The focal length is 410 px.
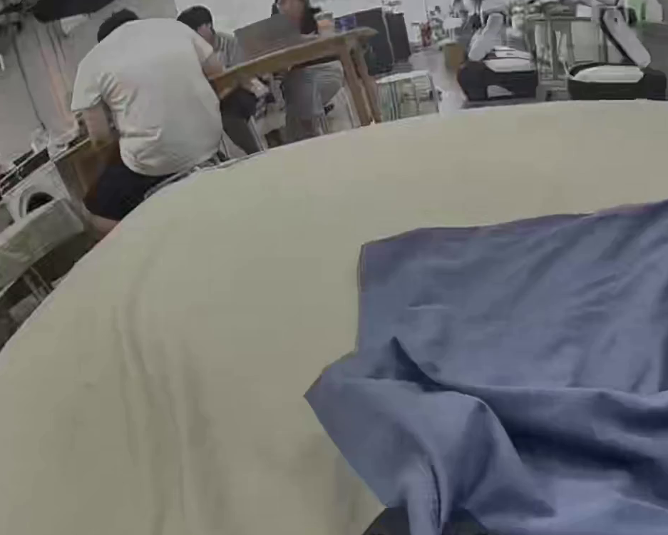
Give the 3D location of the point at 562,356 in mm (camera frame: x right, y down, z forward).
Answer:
(124, 46, 192)

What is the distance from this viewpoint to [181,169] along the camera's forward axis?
140.7 cm

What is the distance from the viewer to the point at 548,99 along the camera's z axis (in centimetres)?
297.9

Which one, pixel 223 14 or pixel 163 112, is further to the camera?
pixel 223 14

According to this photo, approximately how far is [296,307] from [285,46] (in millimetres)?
1885

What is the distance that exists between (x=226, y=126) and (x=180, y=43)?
3.766 ft

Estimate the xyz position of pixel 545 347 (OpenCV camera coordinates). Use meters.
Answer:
(0.118, 0.043, 0.202)

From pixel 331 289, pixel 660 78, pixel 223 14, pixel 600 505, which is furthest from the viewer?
pixel 223 14

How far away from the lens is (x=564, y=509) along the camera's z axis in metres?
0.117

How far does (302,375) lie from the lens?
0.921ft

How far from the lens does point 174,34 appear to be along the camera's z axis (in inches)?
51.89

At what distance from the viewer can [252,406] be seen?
0.269 m

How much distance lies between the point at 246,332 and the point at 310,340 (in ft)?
0.231

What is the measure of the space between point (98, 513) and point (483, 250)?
367mm

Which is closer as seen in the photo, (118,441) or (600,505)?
(600,505)

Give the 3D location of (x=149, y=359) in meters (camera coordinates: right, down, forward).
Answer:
(-0.182, 0.081, 0.368)

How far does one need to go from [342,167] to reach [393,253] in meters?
0.366

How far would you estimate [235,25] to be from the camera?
6.492 meters

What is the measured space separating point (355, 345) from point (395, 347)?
5.6cm

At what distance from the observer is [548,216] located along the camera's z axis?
35.9 cm

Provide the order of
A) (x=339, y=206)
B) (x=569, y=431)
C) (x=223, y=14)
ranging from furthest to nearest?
(x=223, y=14) → (x=339, y=206) → (x=569, y=431)

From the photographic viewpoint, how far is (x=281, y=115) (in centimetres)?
249.9

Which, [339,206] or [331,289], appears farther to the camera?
[339,206]
